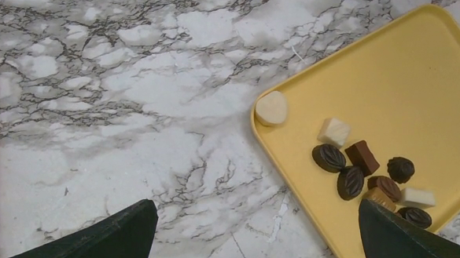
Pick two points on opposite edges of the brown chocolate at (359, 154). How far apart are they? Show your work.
Actual size ~ 3.5 cm
Edge pixels: (353, 143), (371, 173)
Size in pixels = sqrt((371 - 353)**2 + (173 - 143)**2) = 35 px
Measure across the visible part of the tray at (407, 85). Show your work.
Actual size ~ 22.2 cm
Edge pixels: (336, 52), (450, 218)
Size in pixels = sqrt((450 - 336)**2 + (218 - 52)**2) = 201 px
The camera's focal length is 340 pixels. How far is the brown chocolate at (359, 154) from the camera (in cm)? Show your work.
Depth = focal length * actual size / size in pixels = 340 * 3.5 / 35 = 34.0 cm
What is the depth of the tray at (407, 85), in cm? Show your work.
Depth = focal length * actual size / size in pixels = 340 * 22.2 / 201 = 37.6 cm
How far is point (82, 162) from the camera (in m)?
0.30
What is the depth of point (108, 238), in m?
0.10
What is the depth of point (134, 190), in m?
0.30
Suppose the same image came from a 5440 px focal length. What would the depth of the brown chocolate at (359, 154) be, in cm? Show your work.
Depth = focal length * actual size / size in pixels = 5440 * 3.5 / 35 = 544.0 cm
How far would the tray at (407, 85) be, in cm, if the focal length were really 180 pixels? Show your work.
Depth = focal length * actual size / size in pixels = 180 * 22.2 / 201 = 19.9 cm
